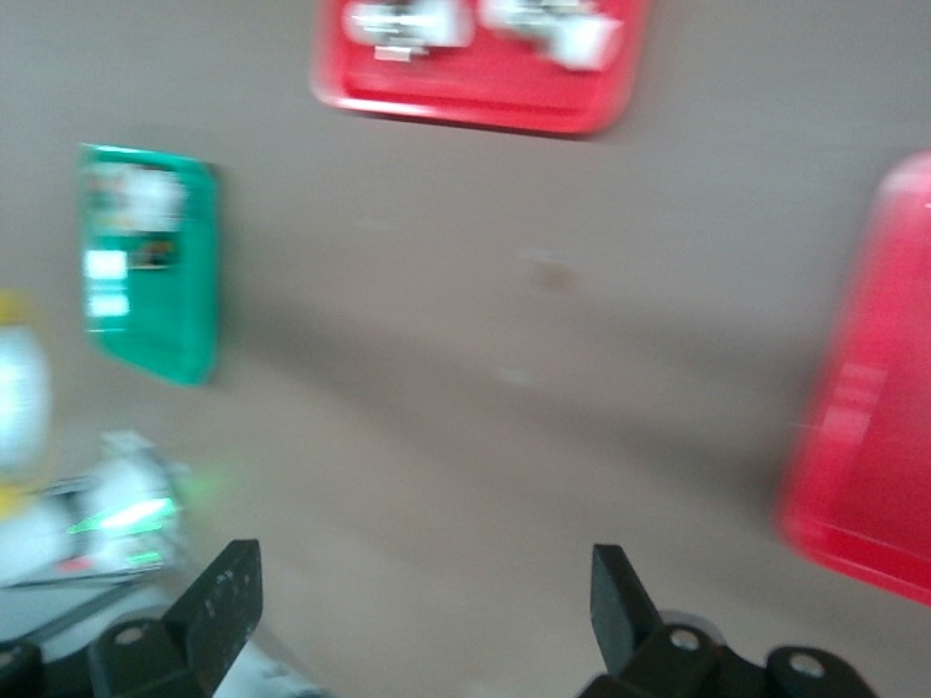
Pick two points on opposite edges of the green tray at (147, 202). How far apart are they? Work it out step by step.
True size ≈ 33.3 cm
Edge pixels: (147, 151), (147, 370)
Size in the image = 370 - 151 = 219 px
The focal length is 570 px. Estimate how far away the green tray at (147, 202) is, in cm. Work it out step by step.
Distance from the camera = focal length * true size / size in the image = 570 * 33.3 / 219 = 86.7 cm
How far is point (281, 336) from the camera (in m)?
0.777
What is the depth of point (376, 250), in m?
0.669
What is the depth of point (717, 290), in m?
0.491
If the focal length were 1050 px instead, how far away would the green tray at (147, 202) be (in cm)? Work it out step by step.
Distance from the camera = focal length * true size / size in the image = 1050 * 33.3 / 219 = 159.7 cm
